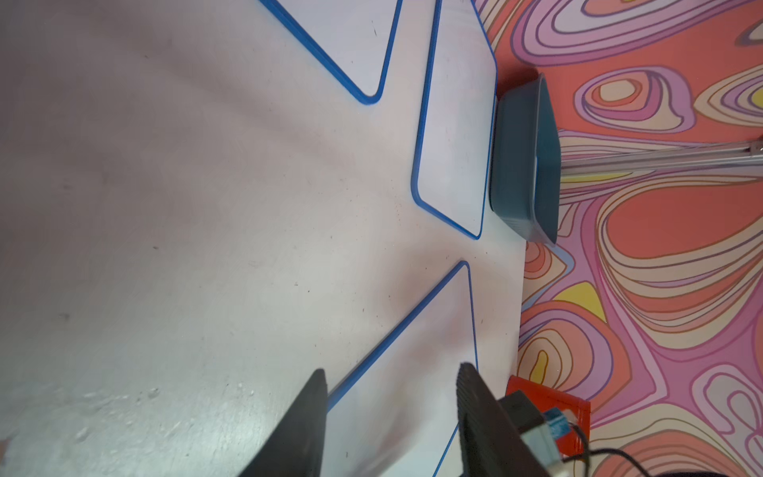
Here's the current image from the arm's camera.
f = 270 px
To widen the gripper's gap from the blue-edged rectangular whiteboard located at (345, 30), is a move to the left or to the right needed? right
Would a 9 cm advance of the gripper leave its fingertips short of the spot where they're even with the blue-edged rectangular whiteboard located at (345, 30)? (Y/N) Y
Considering the location of the teal storage box located at (525, 174), what displacement along the camera's left/right, up/down and forward/back would the blue-edged rectangular whiteboard located at (345, 30) need to reach it? Give it in cm. right by 25.3, then down by 5.3, then forward by 22.4
